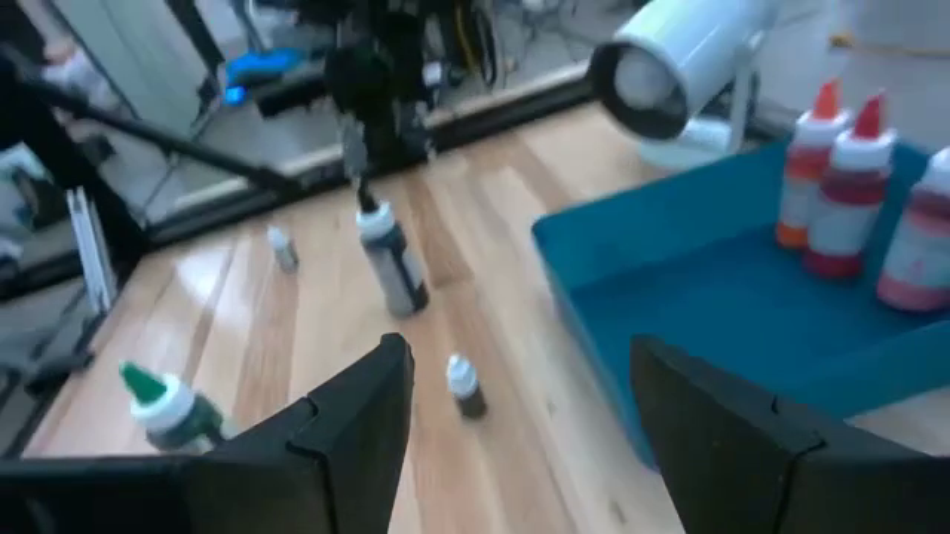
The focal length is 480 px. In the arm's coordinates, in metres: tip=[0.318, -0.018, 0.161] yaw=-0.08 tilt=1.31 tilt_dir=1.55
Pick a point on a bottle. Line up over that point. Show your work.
Bottle: pixel (852, 186)
Going straight down, the gripper lands: below the picture
Offset right in the picture: about 0.200 m
Offset up in the picture: about 0.183 m
Picture right, in the arm's axes = (cos(yaw), sin(yaw)) = (cos(-0.08), sin(-0.08)) = (0.997, -0.080)
Picture up, in the arm's axes = (-sin(yaw), cos(yaw)) = (0.080, 0.997)
Move = offset right * picture right + offset up * picture up = 0.200 * (0.997, -0.080) + 0.183 * (0.080, 0.997) = (0.214, 0.166) m
New position = tip + move = (0.318, -0.018) + (0.214, 0.166) = (0.532, 0.148) m
Distance to move = sqrt(0.214^2 + 0.166^2) = 0.271 m
Lined up already (within 0.02 m)? 0.271 >= 0.02, so no
